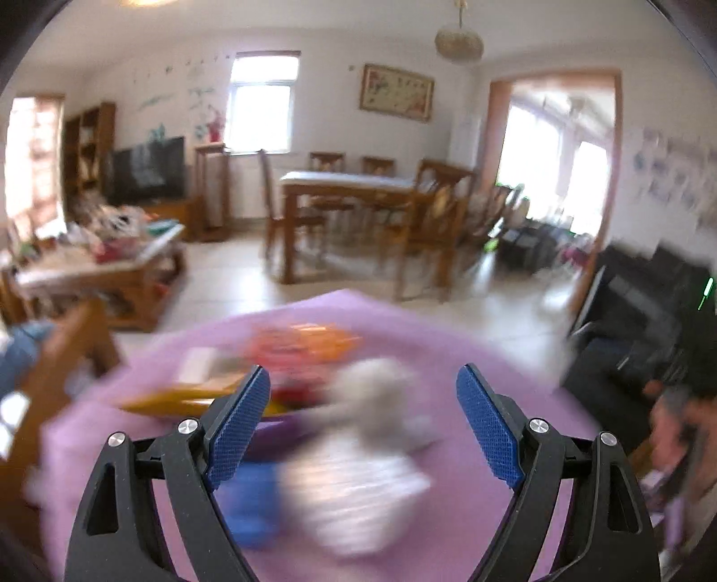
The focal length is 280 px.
[request] How do the pale striped sheet located at (x=354, y=488) and pixel (x=501, y=221) compare, which is closer to the camera?
[reply] The pale striped sheet located at (x=354, y=488) is in front.
[request] Which of pixel (x=460, y=313) and pixel (x=490, y=277) is at the greater distance from the camera?
[reply] Pixel (x=490, y=277) is further away.
[request] Is pixel (x=563, y=321) at a shallower depth than pixel (x=248, y=404)?
[reply] no
[request] Distance from camera to pixel (x=351, y=286): does it exceed 100 cm?
[reply] yes
[request] What distance is pixel (x=511, y=248) from the camera at?
[reply] 273 cm or so.
